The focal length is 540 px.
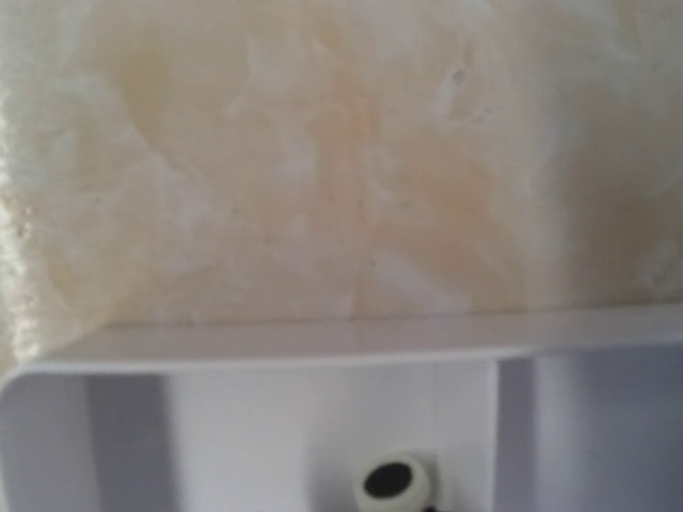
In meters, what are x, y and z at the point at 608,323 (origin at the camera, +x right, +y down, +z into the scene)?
(0.061, 0.015, 0.114)

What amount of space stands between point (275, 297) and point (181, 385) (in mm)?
28

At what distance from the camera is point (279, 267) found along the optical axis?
0.373 feet

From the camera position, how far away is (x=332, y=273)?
0.115 meters

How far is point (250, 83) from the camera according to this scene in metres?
0.111

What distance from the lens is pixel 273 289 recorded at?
0.374 feet

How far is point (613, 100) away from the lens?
0.389 feet

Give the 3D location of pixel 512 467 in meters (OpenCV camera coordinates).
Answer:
(0.042, 0.050, 0.121)

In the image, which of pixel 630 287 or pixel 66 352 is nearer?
pixel 66 352

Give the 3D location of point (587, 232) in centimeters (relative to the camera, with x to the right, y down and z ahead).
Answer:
(5.8, -0.6, 12.0)

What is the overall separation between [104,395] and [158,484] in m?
0.023

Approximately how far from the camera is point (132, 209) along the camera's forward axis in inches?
4.34

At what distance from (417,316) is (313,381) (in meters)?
0.027

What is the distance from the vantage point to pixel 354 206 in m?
0.114

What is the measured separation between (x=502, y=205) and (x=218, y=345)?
6.7 centimetres

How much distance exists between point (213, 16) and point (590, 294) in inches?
4.16

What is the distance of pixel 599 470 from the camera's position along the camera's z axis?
0.123 meters

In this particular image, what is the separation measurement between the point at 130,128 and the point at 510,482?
0.387ft

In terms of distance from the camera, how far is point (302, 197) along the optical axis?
113 mm
